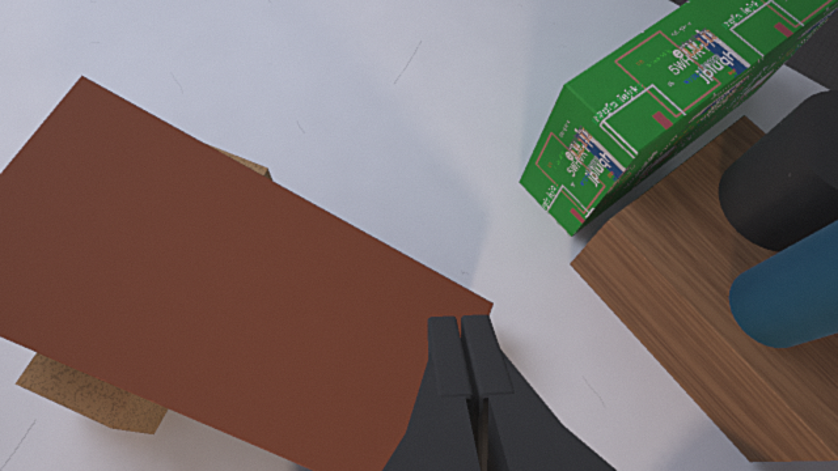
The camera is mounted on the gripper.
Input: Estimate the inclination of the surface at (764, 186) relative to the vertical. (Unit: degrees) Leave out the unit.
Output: 0
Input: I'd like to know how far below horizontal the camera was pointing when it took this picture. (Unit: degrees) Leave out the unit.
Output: 67
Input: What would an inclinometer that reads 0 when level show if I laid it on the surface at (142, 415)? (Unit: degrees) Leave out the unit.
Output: 90
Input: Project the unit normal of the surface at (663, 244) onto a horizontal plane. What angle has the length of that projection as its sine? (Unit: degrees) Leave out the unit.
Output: 0
